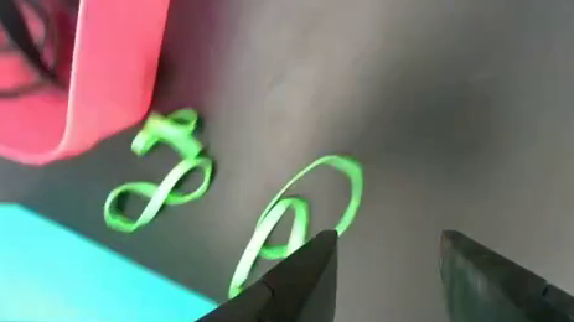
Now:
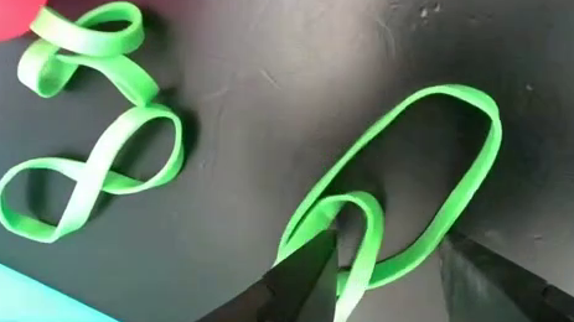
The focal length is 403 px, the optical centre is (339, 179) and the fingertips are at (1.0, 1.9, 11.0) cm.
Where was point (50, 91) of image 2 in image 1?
[142, 152]
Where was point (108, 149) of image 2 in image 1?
[170, 180]
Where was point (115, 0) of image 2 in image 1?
[184, 108]
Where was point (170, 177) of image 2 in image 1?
[200, 195]
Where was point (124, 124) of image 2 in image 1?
[180, 168]
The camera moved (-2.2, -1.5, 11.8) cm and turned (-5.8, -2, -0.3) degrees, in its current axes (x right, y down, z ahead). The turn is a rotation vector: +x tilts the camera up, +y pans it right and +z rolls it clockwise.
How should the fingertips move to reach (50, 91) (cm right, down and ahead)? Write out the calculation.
Match in image 1: (142, 152)
Lens distortion: small
Without the rotation = (142, 152) rotated by (5.8, 2, 0.3) degrees = (157, 110)
Disparity in x = 157 - 50 = 107 px
Pixels from centre = 157 - 339 = -182 px
Depth = (focal length × move right - pixels from centre × move ahead) / disparity = (403 × (-2.2) - (-182) × 11.8) / 107 = (-886.6 - (-2147.6)) / 107 = 1261 / 107 = 11.8 cm
Right of the camera = (x - centre x) × depth / focal length = (50 - 339) × 11.8 / 403 = -8.5 cm
Down from the camera = (y - centre y) × depth / focal length = (91 - 179) × 11.8 / 403 = -2.6 cm
Offset = (right, down, depth) - fingertips = (-8.5, -2.6, 11.8) - (1.0, 1.9, 11.0) = (-9.5, -4.5, 0.8) cm
Between the fingers? no
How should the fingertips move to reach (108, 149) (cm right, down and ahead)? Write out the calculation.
Match in image 1: (170, 180)
Lens distortion: small
Without the rotation = (170, 180) rotated by (5.8, 2, 0.3) degrees = (186, 138)
Disparity in x = 186 - 108 = 78 px
Pixels from centre = 186 - 339 = -153 px
Depth = (focal length × move right - pixels from centre × move ahead) / disparity = (403 × (-2.2) - (-153) × 11.8) / 78 = (-886.6 - (-1805.4)) / 78 = 918.8 / 78 = 11.8 cm
Right of the camera = (x - centre x) × depth / focal length = (108 - 339) × 11.8 / 403 = -6.8 cm
Down from the camera = (y - centre y) × depth / focal length = (149 - 179) × 11.8 / 403 = -0.9 cm
Offset = (right, down, depth) - fingertips = (-6.8, -0.9, 11.8) - (1.0, 1.9, 11.0) = (-7.8, -2.8, 0.8) cm
Between the fingers? no
